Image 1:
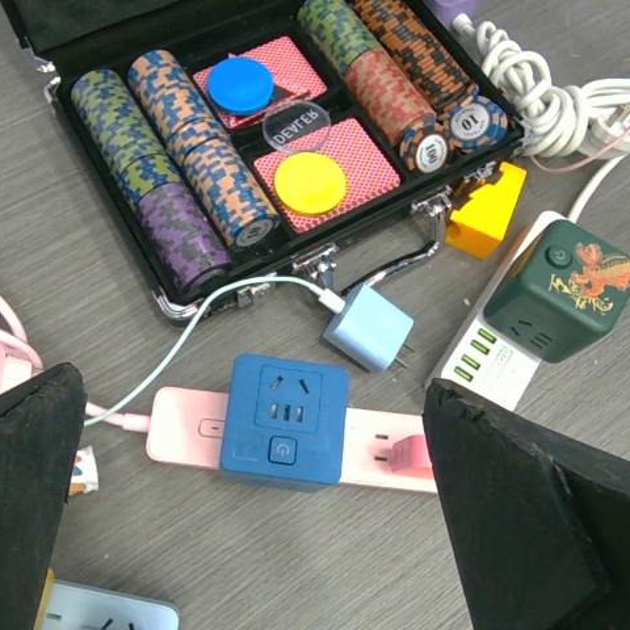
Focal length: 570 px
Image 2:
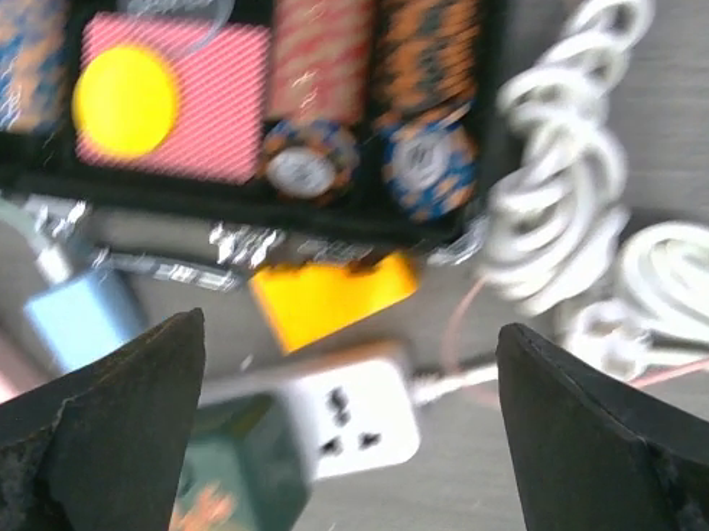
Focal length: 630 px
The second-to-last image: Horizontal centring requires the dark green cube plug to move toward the left.
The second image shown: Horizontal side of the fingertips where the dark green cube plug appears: left
